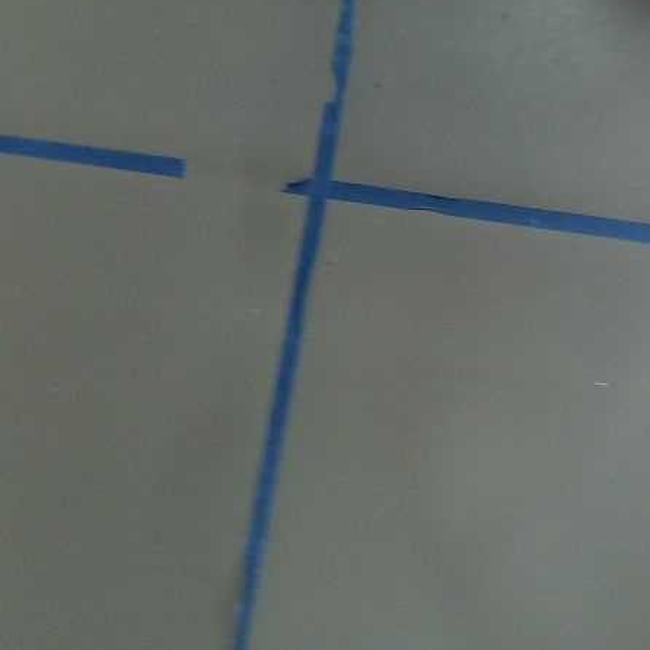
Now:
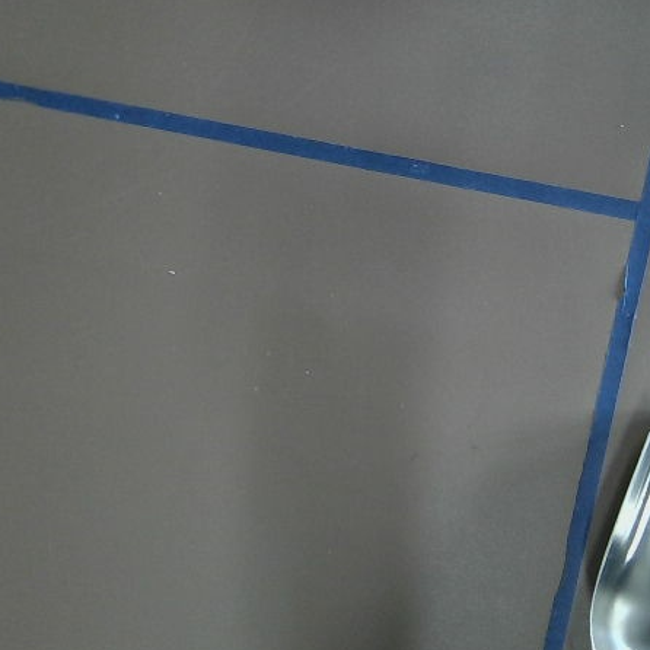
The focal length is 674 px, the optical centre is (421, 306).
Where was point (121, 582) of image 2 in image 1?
out of view
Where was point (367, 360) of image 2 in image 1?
out of view
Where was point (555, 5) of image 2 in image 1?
out of view
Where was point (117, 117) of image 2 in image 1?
[534, 222]
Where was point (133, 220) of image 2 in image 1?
[558, 331]
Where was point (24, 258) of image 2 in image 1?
[437, 378]
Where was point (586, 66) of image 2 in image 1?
out of view
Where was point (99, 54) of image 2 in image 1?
[510, 157]
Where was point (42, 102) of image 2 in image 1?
[451, 210]
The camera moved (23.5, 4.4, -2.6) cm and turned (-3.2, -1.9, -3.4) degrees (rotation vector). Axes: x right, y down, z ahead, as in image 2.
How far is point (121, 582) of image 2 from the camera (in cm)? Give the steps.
Match in image 1: out of view, so can't triangulate
Depth ≈ 36.9 cm
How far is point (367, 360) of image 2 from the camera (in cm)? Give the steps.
Match in image 1: out of view, so can't triangulate
Depth ≈ 35.7 cm
